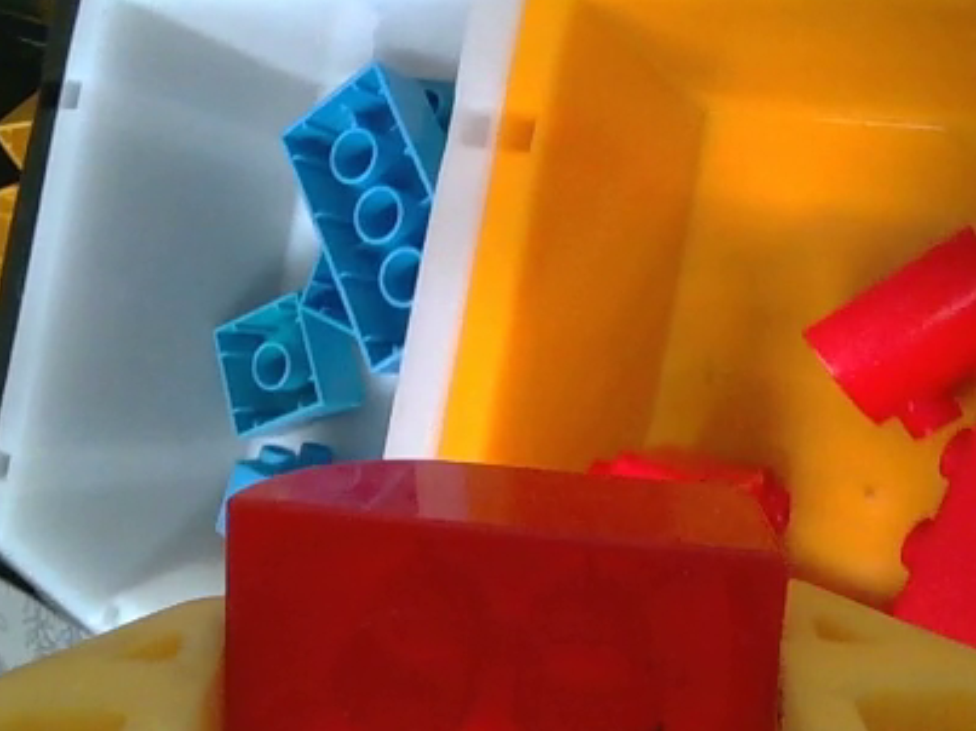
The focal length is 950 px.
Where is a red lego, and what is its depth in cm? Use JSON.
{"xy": [492, 662], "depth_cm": 7.3}
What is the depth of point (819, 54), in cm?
16.7
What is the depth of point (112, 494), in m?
0.243
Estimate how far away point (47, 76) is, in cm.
22.9
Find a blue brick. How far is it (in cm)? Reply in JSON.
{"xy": [286, 366], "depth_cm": 25.1}
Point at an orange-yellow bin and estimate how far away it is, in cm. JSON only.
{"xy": [749, 122], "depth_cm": 21.4}
